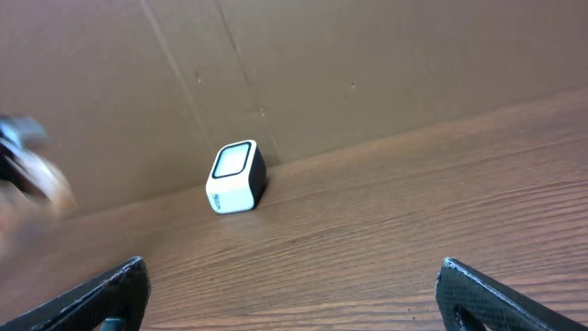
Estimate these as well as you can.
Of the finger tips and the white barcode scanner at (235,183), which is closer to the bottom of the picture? the finger tips
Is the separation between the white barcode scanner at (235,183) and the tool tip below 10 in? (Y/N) N
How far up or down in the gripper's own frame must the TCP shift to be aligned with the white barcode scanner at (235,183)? 6.8 in down
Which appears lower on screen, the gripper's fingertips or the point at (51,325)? the point at (51,325)
